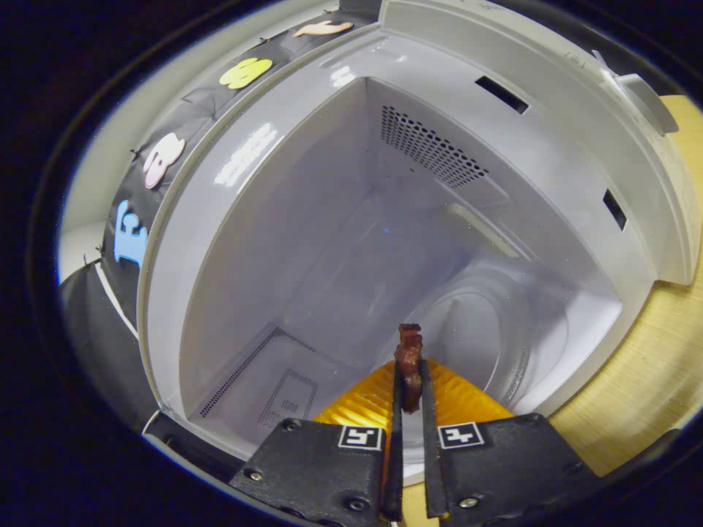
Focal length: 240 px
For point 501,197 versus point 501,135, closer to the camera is point 501,135.
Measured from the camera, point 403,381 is 0.104m away.
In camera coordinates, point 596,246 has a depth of 0.062m.
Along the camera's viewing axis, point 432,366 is 0.117m out.
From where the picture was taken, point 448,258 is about 0.347m away.
